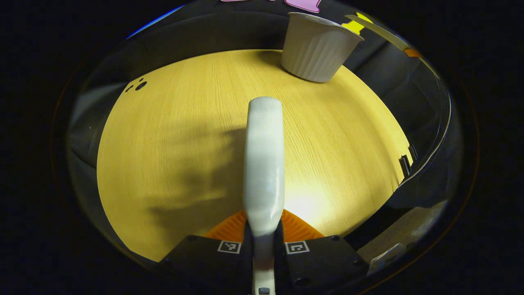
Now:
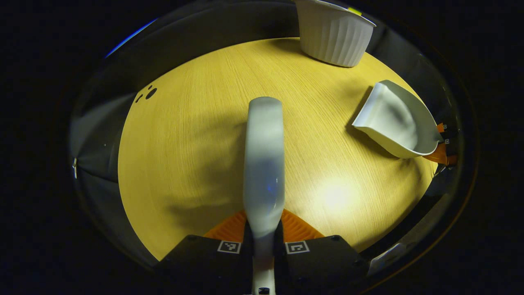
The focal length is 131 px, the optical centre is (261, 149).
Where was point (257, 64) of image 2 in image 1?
[237, 72]
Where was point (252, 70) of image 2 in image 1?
[231, 78]
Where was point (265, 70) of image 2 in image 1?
[242, 80]
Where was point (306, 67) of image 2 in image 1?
[279, 80]
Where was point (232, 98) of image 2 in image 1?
[209, 101]
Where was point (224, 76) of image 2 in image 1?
[205, 80]
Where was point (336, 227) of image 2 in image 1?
hidden
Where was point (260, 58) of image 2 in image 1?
[241, 67]
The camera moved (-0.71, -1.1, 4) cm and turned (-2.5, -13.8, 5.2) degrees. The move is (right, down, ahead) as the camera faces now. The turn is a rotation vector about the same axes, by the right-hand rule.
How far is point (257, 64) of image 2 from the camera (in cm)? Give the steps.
Same point in image 1: (237, 72)
Lens distortion: too large to triangulate
Depth ≈ 24.7 cm
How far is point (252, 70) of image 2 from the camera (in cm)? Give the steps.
Same point in image 1: (231, 78)
Lens distortion: too large to triangulate
Depth ≈ 24.0 cm
